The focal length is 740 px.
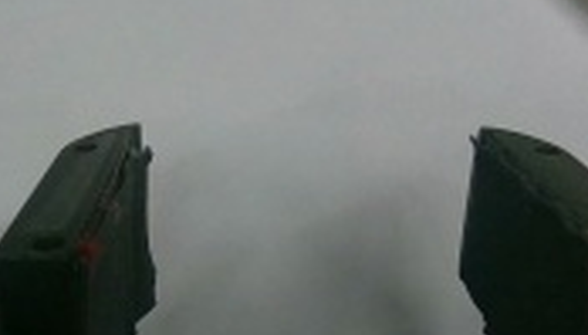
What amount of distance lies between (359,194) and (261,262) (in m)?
0.022

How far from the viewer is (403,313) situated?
0.118 meters

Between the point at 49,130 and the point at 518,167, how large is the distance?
8.3 centimetres

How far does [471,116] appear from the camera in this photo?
0.141m

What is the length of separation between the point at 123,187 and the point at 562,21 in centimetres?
11.0

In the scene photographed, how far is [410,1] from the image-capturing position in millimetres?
156

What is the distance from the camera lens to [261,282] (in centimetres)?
11.9

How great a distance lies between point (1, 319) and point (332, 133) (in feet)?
0.260

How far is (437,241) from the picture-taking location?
0.126 meters

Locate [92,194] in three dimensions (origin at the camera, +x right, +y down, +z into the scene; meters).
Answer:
(-0.022, 0.003, 0.078)

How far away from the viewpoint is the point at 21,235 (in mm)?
71

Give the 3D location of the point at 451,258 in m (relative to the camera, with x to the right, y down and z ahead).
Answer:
(0.026, 0.015, 0.124)

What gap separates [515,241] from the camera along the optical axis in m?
0.087

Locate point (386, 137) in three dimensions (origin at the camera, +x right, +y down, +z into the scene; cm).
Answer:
(1.7, -0.6, 13.7)

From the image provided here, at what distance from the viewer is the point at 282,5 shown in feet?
0.502

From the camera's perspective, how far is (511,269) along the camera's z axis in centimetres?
8.9

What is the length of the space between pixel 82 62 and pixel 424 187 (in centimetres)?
6.9

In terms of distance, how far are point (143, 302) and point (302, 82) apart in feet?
0.183
